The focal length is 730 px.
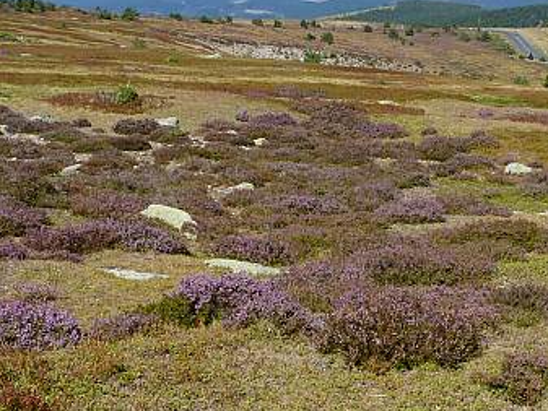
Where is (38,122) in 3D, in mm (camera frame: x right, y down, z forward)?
(-12811, -4482, 40501)

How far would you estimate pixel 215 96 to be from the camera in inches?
2171

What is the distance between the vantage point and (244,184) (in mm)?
30541

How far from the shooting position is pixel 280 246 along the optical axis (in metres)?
20.1

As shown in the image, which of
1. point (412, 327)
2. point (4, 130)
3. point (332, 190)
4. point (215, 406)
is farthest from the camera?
point (4, 130)

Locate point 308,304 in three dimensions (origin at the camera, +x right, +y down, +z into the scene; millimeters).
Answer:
(658, 1889, 13765)

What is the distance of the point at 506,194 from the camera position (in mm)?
31099

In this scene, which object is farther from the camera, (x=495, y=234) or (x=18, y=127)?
(x=18, y=127)

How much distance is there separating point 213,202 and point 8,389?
57.1 ft

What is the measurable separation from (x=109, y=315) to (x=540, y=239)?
1442cm

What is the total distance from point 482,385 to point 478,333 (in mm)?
1675

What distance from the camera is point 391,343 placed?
38.9 feet

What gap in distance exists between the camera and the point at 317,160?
37.2 m

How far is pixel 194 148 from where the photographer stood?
36.6 meters

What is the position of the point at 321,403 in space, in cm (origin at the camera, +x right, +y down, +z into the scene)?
(68, 282, 1024)

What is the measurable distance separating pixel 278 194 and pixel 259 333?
16064 millimetres

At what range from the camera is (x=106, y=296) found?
14.6 metres

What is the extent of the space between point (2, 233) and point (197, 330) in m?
9.07

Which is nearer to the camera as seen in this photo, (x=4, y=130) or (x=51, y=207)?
(x=51, y=207)

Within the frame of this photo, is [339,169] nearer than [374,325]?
No

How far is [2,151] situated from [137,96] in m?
18.6

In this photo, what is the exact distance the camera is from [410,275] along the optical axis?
17218mm

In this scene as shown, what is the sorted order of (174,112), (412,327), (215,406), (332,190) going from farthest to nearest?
1. (174,112)
2. (332,190)
3. (412,327)
4. (215,406)
